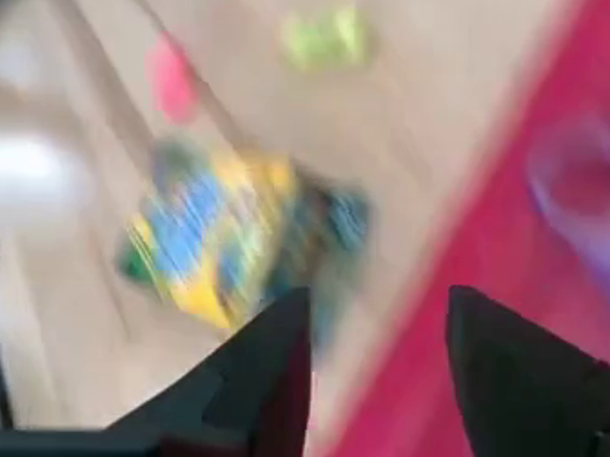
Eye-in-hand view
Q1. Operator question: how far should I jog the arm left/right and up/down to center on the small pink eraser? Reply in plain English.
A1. Shift 0.10 m to the left and 0.01 m up.

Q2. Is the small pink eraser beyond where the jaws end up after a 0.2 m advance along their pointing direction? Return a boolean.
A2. True

